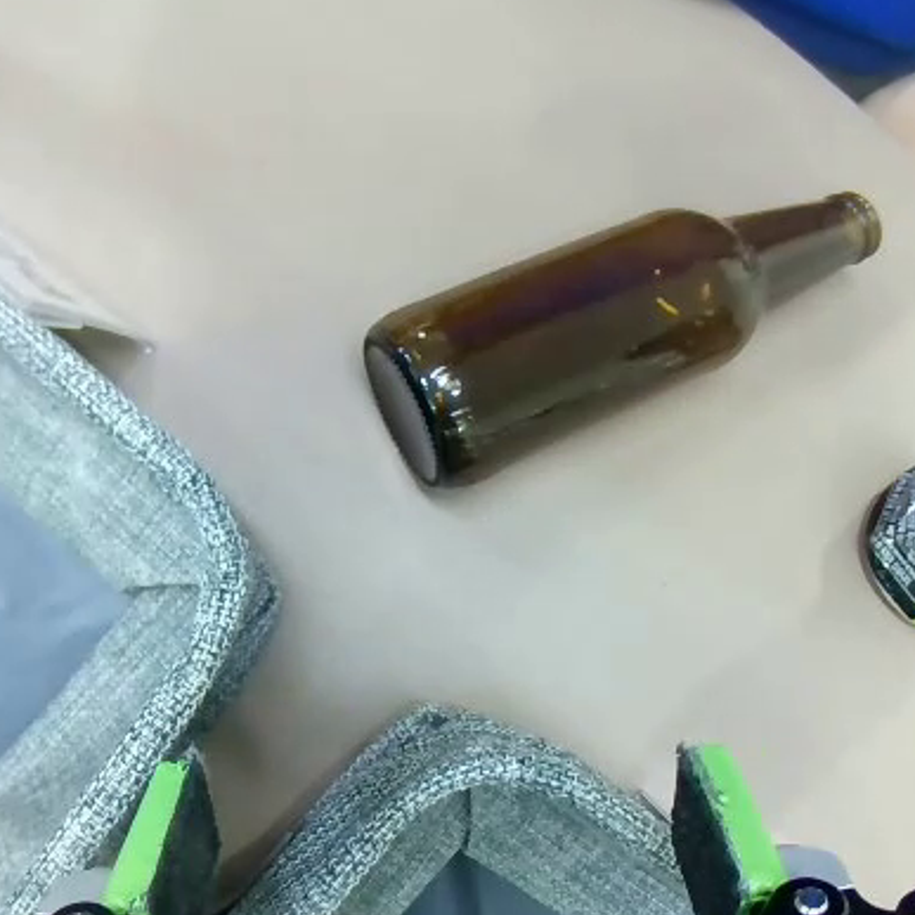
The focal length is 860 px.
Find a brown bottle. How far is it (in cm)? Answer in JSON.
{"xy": [492, 365], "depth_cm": 22.6}
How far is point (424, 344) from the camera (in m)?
0.22
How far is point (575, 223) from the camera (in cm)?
28.6
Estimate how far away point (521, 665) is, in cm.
26.3
